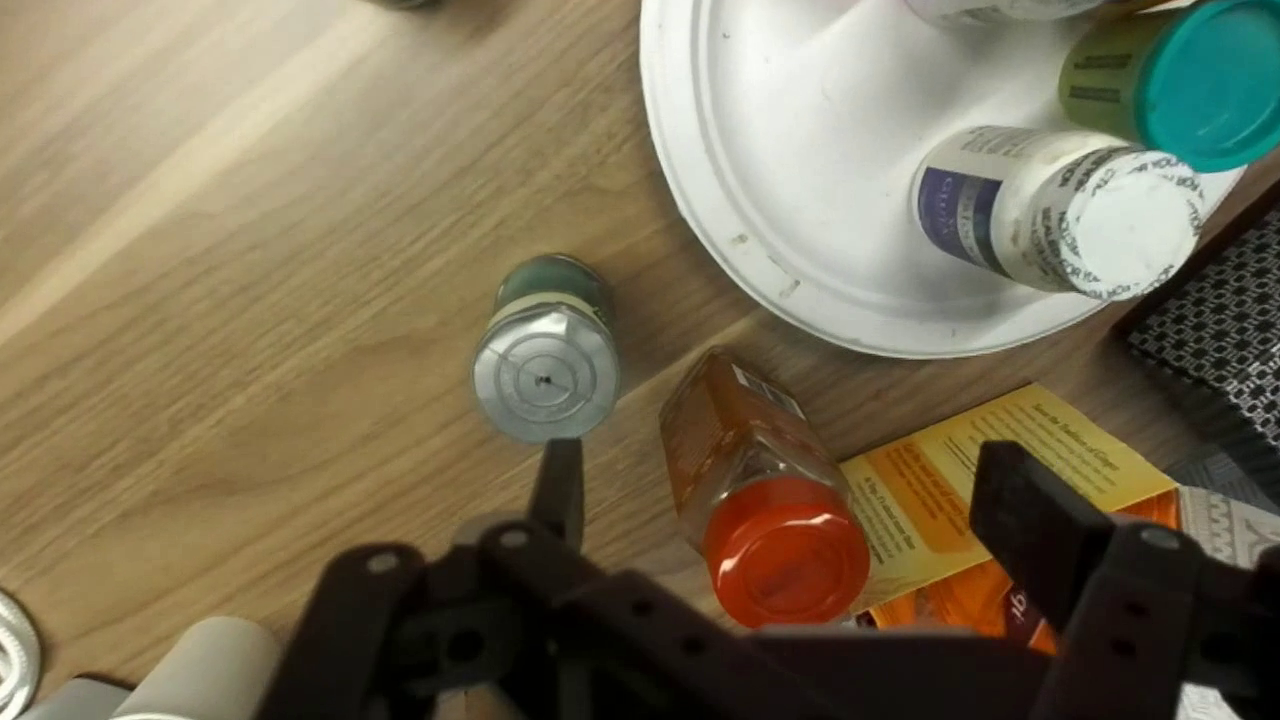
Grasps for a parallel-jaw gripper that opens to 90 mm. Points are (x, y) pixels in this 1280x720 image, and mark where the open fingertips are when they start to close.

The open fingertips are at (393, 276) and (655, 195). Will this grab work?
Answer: No

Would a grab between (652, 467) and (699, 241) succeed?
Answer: No

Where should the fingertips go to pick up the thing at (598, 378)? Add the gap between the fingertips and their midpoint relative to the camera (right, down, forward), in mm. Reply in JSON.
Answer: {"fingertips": [[451, 321], [649, 353]], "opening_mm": 66, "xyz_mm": [-30, -9, 244]}

